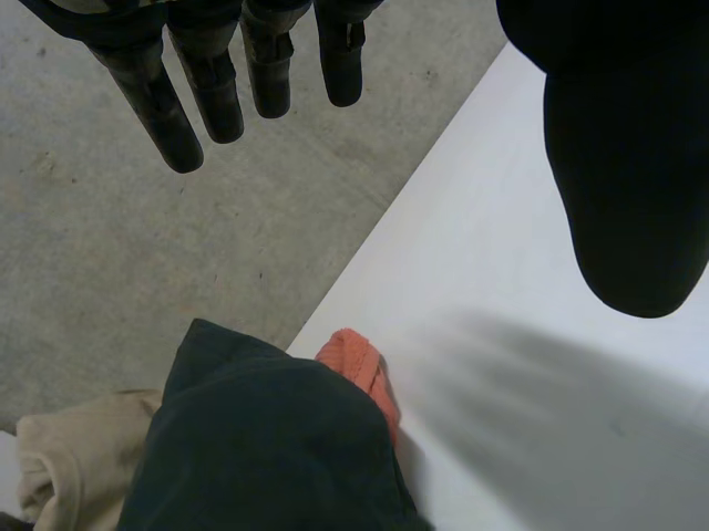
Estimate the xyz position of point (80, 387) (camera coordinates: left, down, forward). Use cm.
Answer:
(38.2, 16.5, 59.8)

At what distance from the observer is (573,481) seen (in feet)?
0.63

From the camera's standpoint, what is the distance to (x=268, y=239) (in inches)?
25.64

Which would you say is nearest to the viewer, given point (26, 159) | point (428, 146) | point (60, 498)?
point (60, 498)

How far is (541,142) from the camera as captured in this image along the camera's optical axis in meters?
0.41

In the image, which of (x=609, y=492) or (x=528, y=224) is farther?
(x=528, y=224)

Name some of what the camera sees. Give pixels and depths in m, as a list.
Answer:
- orange cloth (360, 371): 0.347 m
- dark garment (267, 454): 0.190 m

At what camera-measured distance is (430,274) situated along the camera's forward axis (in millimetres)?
425

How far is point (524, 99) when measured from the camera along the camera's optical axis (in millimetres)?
508

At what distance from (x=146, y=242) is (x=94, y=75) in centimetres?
22.5

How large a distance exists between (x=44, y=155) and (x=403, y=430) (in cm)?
56.1

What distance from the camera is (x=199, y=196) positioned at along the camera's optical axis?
0.61 meters

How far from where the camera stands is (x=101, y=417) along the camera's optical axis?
33.9 centimetres

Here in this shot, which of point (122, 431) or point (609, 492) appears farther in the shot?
point (122, 431)

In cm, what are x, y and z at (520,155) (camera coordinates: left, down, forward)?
(-16.1, -11.2, 42.4)

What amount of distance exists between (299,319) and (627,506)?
54.4 cm

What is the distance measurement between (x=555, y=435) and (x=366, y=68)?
60.6cm

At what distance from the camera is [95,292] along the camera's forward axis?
1.933 feet
